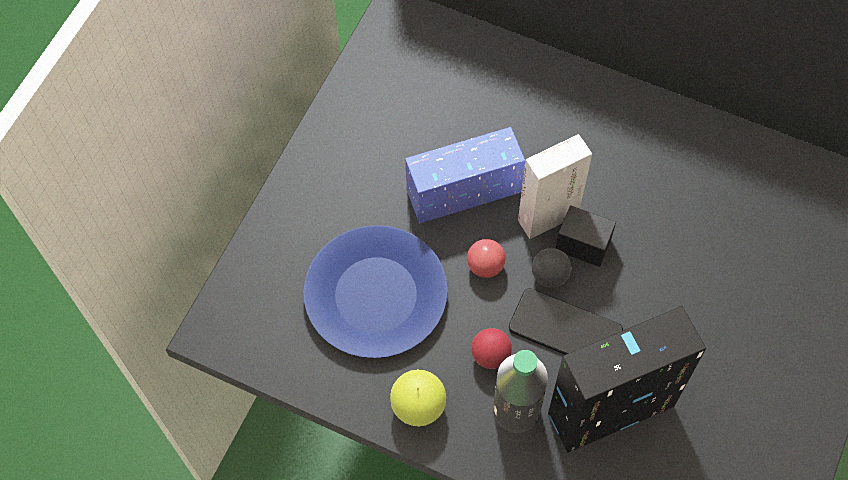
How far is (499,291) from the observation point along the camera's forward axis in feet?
5.937

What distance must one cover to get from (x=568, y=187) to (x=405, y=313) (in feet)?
0.968

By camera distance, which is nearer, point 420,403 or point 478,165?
point 420,403

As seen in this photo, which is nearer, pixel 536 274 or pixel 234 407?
pixel 536 274

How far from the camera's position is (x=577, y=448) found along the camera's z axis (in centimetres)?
170.4

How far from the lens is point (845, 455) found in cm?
263.8

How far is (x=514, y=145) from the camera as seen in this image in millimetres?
1801

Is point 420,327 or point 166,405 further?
point 166,405

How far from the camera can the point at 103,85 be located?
5.008 feet

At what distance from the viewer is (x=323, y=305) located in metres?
1.791

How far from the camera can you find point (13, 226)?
9.496 ft

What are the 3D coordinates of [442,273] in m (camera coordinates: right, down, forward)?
(0.027, 0.049, 1.801)

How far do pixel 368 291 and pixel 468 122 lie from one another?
0.324 m

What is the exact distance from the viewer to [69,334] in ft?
9.109

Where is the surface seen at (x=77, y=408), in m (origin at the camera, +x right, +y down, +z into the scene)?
(-0.753, 0.366, 2.702)

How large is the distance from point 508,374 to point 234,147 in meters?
0.680

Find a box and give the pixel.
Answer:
(585, 235)

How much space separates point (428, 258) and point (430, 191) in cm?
10.3
